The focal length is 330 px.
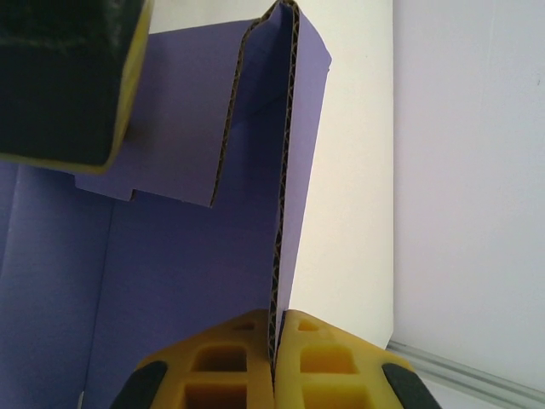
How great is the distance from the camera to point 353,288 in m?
0.452

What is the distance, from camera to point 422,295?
0.616 metres

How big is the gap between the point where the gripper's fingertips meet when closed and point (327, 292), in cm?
30.0

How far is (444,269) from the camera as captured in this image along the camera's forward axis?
57.1 centimetres

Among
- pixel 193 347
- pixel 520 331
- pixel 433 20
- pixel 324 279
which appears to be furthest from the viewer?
pixel 520 331

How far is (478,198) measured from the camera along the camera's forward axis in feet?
1.617

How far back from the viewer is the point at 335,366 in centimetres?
7.3

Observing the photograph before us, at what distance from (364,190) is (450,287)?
11.17 inches

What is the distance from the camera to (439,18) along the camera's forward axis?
432 millimetres

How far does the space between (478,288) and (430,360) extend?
205 millimetres

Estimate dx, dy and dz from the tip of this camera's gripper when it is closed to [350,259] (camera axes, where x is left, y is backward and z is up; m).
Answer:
(-0.097, -0.334, -0.036)

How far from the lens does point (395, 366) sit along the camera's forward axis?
6.3 centimetres

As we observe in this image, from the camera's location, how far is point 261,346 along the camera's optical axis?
7.1 centimetres

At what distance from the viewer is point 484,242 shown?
0.513 meters

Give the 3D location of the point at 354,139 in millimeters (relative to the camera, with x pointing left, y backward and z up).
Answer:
(-95, -395, 77)

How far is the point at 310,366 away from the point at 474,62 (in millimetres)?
490

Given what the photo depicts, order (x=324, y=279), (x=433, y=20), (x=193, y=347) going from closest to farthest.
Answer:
(x=193, y=347), (x=324, y=279), (x=433, y=20)

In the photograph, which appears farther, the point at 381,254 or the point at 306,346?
the point at 381,254

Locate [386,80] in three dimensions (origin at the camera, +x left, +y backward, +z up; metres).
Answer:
(-0.157, -0.464, 0.173)

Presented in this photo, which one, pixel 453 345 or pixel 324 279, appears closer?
pixel 324 279

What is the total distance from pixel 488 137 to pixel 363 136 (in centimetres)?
18.8

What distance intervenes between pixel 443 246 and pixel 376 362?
0.559 m

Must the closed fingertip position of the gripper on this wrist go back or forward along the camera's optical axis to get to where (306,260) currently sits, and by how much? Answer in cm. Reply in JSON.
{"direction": "forward", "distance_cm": 23.5}

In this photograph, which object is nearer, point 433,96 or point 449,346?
point 433,96

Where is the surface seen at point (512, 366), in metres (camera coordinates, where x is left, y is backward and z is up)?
(-0.411, -0.569, -0.281)

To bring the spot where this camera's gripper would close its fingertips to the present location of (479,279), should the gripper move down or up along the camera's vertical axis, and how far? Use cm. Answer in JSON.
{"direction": "down", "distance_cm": 8.9}

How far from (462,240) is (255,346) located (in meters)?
0.554
